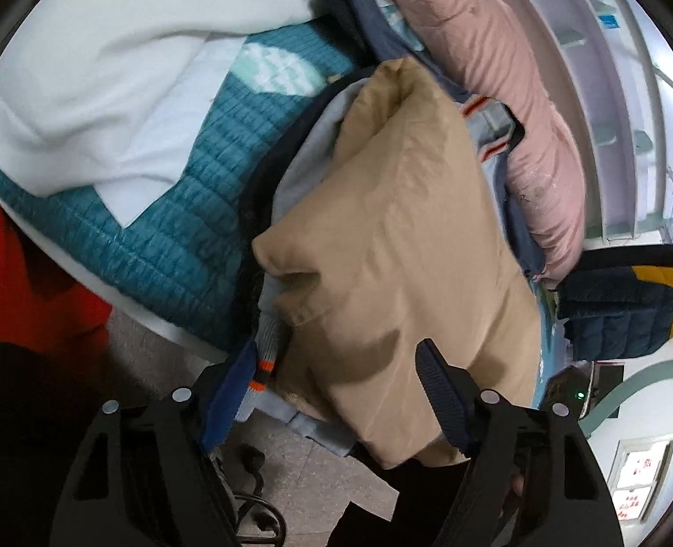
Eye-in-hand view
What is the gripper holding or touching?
The gripper's fingers are at the edge of a pile of clothing, including a tan garment, but a firm grip isn't clear.
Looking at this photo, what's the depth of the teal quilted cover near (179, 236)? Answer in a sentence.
The teal quilted cover near (179, 236) sits 12.3 cm from the camera.
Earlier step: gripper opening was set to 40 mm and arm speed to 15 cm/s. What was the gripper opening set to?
40 mm
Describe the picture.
A gripper with two dark fingers is in front of a pile of clothes and bedding in a room, with a window at the lower right.
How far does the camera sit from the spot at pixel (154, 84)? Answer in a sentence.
The distance from the camera to the spot at pixel (154, 84) comes out to 9.5 cm.
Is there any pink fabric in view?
Yes, there is pink fabric near the top right.
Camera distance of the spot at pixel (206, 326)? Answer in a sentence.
The spot at pixel (206, 326) lies at roughly 13.4 cm from the camera.
